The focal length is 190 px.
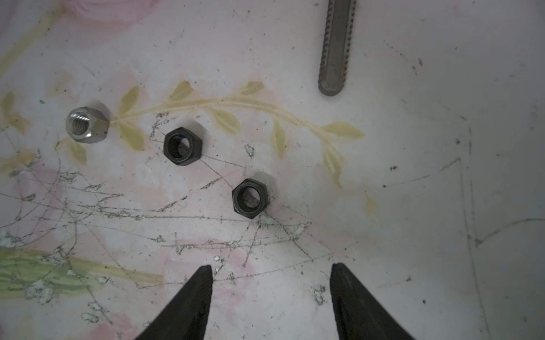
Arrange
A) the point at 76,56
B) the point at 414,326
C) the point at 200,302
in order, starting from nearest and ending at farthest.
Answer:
1. the point at 200,302
2. the point at 414,326
3. the point at 76,56

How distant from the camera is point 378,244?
0.14 metres

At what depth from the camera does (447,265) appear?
0.429ft

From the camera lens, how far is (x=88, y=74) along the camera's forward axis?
0.16 meters

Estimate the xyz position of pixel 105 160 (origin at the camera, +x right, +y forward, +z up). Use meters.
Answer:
(-0.134, 0.156, 0.006)

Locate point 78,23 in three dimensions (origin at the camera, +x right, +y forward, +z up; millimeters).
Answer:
(-163, 162, 115)

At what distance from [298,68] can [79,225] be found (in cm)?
21.1

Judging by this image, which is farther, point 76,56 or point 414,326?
point 76,56

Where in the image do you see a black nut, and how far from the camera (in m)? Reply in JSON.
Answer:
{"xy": [250, 198], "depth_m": 0.144}

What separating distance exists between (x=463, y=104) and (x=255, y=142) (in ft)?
0.49

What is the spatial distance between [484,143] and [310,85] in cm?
12.5

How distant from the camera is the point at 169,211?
0.489ft

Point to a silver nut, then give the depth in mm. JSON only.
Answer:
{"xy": [87, 125], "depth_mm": 154}

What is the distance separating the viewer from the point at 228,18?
15.1cm

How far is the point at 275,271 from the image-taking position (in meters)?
0.14

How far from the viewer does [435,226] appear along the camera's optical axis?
0.13 meters

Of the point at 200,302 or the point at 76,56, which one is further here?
the point at 76,56

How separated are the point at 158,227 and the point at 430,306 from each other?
203 mm

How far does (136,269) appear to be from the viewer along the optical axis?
0.490 feet
